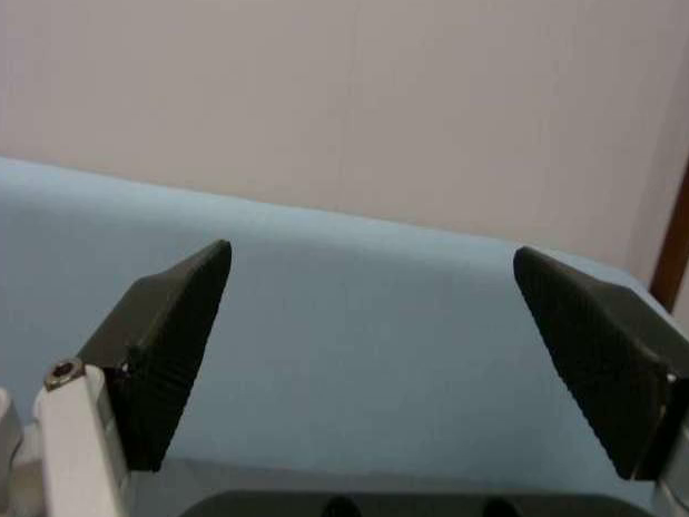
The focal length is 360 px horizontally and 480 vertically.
In camera coordinates, the surface at (621, 162) has a depth of 72.8 cm.
The camera is separated from the surface at (470, 265) by 62.5 cm.
The camera sees the surface at (505, 184) at a depth of 72.1 cm.
The distance between the lens and the surface at (445, 66) is 66.6 cm.
